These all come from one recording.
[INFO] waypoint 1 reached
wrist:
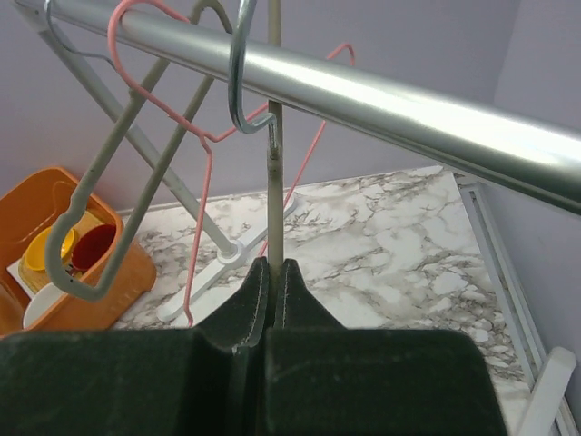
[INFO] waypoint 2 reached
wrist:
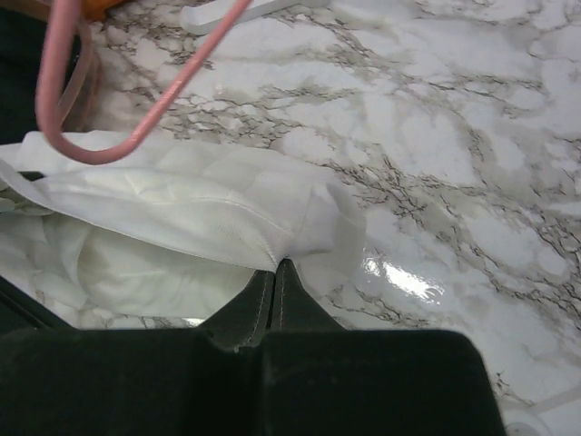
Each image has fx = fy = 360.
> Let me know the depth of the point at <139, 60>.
Estimated at 0.500 meters.
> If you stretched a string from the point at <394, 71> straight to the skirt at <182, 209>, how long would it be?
Close to 0.383 meters.
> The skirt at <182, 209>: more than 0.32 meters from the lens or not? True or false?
false
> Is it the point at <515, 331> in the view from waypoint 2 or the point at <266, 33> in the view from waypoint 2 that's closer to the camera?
Looks like the point at <515, 331> in the view from waypoint 2.
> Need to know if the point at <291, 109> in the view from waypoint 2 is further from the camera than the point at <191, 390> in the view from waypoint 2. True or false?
true
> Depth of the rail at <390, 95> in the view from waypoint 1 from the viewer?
Its depth is about 0.110 meters.
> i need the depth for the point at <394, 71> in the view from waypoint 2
Roughly 0.441 meters.
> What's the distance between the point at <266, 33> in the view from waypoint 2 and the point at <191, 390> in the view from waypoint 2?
My estimate is 0.518 meters.
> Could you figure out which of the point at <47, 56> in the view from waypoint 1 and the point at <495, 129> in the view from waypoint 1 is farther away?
That would be the point at <47, 56> in the view from waypoint 1.
